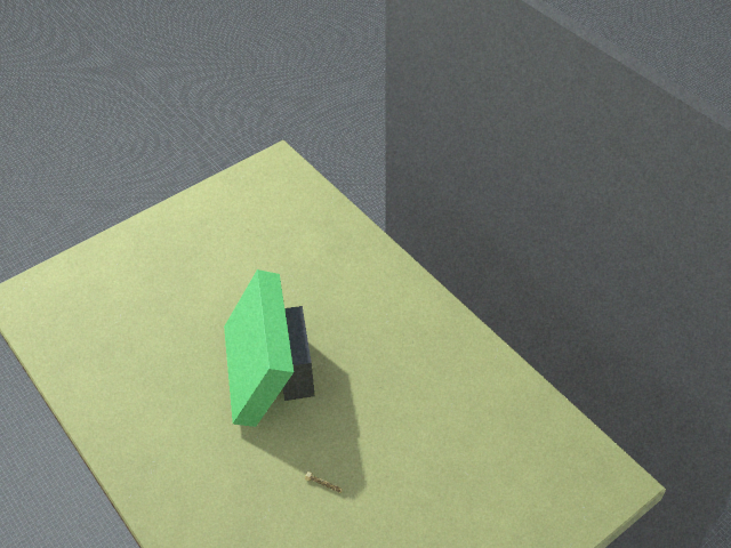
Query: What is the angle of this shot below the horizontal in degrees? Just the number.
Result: 49
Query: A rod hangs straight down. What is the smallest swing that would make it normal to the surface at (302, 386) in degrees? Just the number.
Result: 90
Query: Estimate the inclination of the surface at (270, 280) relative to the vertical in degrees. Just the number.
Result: 62
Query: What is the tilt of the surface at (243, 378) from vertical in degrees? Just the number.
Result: 28
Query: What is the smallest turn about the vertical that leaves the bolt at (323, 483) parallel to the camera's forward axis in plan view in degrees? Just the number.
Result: 63
